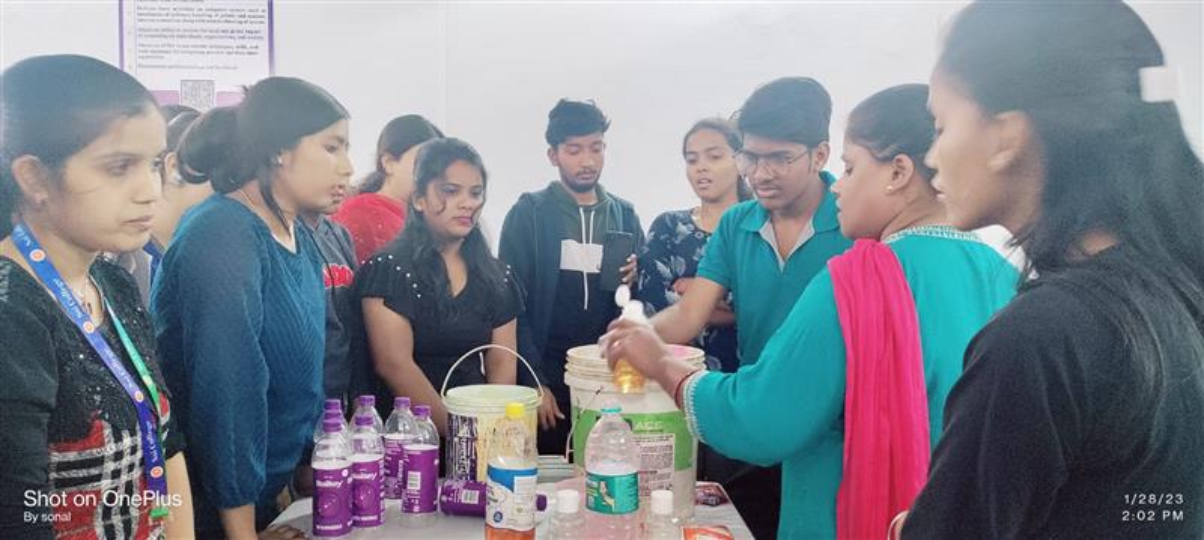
Question: I want to know how far the blue lanyard is from the camera. In m, please. A rough figure will do.
Answer: 1.6 m

Question: I want to know how far the man in black hoodie @ <565, 256> is from the camera. In m, please. A rough figure will do.
Answer: 2.8 m

Question: I want to know how far pixel <635, 62> is from the camera. In m, please. A rough figure will do.
Answer: 2.6 m

Question: I want to know how far pixel <432, 87> is from the camera. In m, please. A rough figure will do.
Answer: 2.6 m

